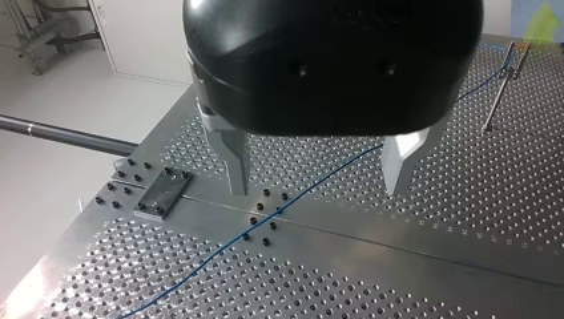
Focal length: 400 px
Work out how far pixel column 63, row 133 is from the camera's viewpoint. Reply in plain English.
It's 0.78 m away.
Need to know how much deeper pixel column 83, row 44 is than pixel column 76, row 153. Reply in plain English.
That's about 0.55 m.
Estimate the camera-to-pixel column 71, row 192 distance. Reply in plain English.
Close to 1.62 m.
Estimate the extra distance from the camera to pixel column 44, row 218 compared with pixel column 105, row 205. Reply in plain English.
Estimated 0.91 m.
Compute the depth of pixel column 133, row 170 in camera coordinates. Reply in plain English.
Approximately 0.67 m.
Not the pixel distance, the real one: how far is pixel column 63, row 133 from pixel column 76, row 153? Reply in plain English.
~1.11 m
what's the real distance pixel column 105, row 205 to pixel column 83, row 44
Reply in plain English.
About 2.08 m apart.
